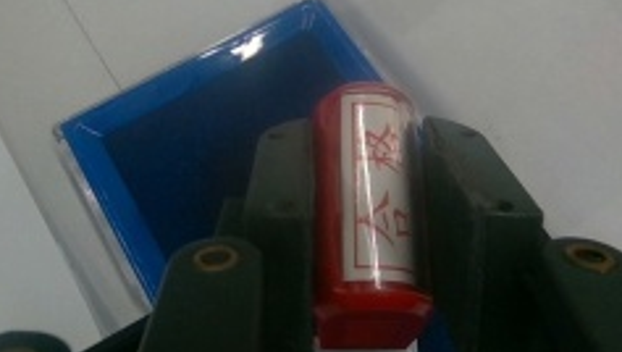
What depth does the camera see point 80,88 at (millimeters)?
about 174 millimeters
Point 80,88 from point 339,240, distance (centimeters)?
about 12.1 centimeters
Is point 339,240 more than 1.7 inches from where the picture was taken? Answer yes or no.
yes
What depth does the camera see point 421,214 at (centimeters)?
about 9.0 centimeters
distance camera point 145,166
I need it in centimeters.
about 15.0 centimeters
